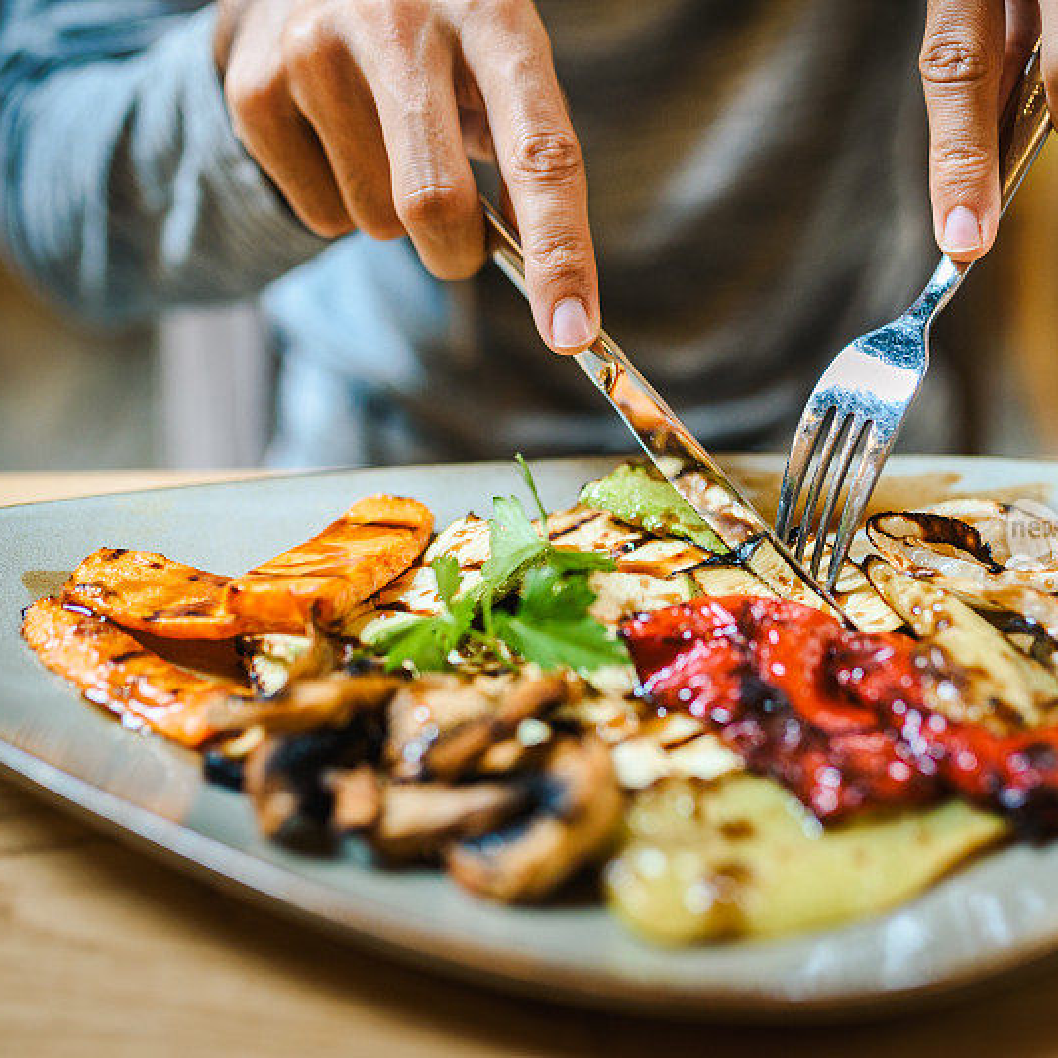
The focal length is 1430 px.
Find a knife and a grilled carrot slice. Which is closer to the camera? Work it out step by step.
Knife: pixel (674, 444), depth ≈ 34.0 cm
Grilled carrot slice: pixel (125, 672), depth ≈ 28.2 cm
Comparison: 28.2 < 34.0
Closer to the camera: grilled carrot slice
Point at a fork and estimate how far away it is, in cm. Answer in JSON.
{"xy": [886, 373], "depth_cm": 33.6}
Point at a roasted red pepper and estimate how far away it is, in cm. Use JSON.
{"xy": [866, 720], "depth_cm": 26.0}
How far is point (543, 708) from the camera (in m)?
0.252
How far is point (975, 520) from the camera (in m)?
0.349
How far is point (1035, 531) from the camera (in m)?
0.344
